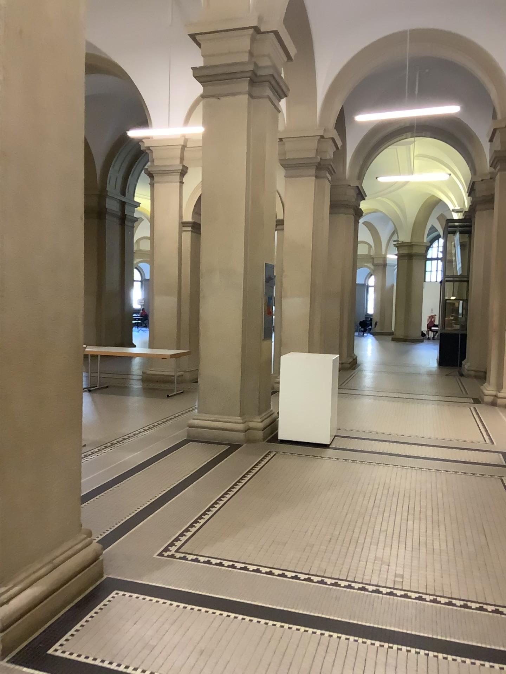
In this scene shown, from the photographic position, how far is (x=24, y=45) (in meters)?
2.55

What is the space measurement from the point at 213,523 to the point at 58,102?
111 inches

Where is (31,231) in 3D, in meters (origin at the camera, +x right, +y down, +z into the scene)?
(-1.03, -0.46, 2.63)

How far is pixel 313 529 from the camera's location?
12.8 ft

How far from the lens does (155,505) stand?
13.8 feet

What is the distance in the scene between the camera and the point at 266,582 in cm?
316

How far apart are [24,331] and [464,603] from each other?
2650 mm

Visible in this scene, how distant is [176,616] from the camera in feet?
9.20

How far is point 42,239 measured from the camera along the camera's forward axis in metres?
2.70

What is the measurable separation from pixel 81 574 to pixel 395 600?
1682 mm

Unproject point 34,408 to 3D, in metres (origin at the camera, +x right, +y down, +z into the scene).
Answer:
(-1.05, 0.38, 2.70)

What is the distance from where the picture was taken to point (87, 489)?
14.5 ft

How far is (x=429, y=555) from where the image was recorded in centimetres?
354

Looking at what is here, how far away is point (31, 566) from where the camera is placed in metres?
2.68

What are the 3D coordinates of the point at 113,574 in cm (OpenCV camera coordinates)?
(-79, 140, 320)
